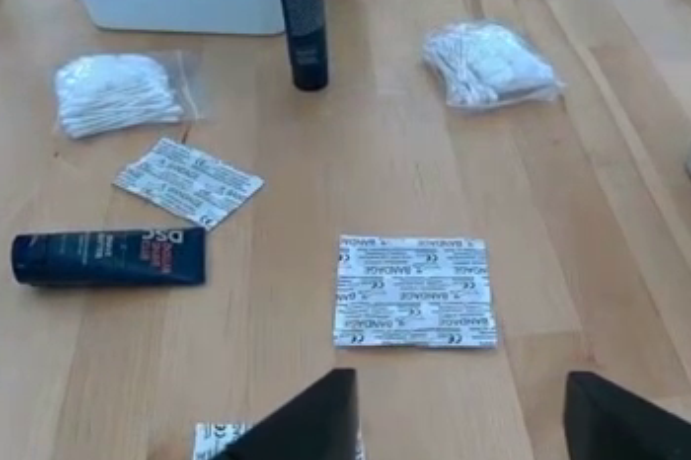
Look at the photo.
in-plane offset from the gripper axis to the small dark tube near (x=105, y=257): left 183 mm and down 54 mm
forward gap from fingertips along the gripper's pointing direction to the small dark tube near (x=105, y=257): 253 mm
